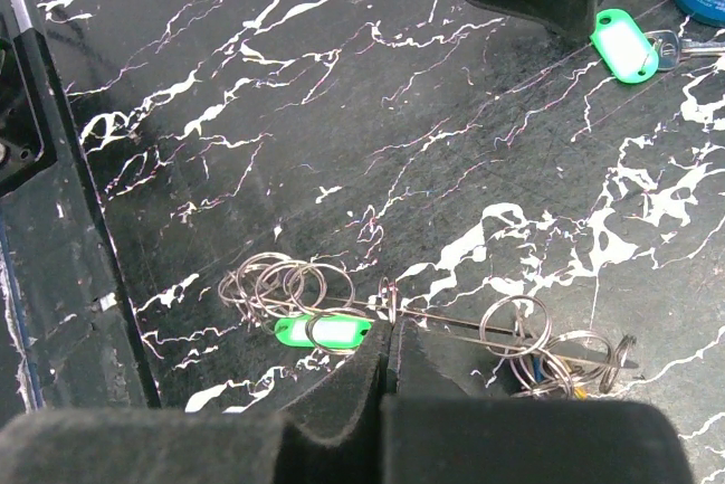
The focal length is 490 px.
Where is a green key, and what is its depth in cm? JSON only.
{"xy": [629, 55], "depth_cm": 24.8}
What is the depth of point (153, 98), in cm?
31.5
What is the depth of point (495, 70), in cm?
26.7
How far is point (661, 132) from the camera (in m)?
0.239
